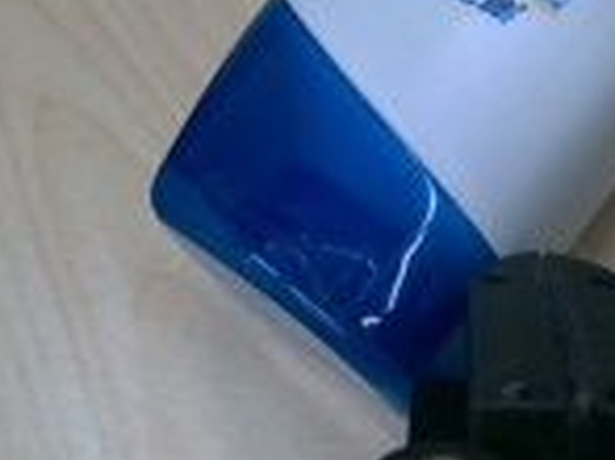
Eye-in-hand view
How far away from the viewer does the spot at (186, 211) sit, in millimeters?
129mm
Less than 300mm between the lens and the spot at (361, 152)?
yes
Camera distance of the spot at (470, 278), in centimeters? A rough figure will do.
9cm
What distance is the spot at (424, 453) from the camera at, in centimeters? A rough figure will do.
7cm
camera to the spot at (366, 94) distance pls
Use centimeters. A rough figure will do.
12cm
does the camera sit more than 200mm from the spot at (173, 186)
no
